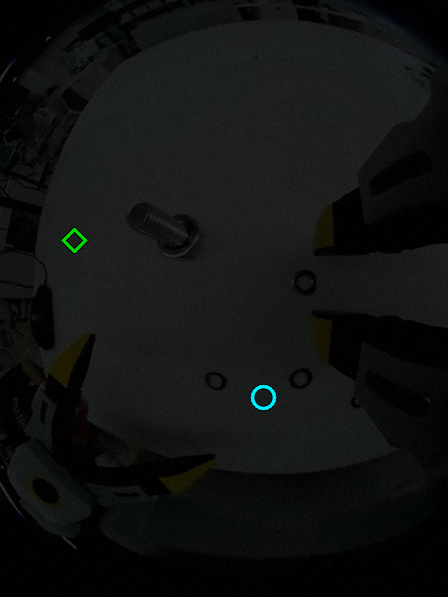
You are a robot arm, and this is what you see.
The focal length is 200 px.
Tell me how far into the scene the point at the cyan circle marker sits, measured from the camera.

145 mm

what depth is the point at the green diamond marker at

209 mm

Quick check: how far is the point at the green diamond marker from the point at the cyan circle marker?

300 mm

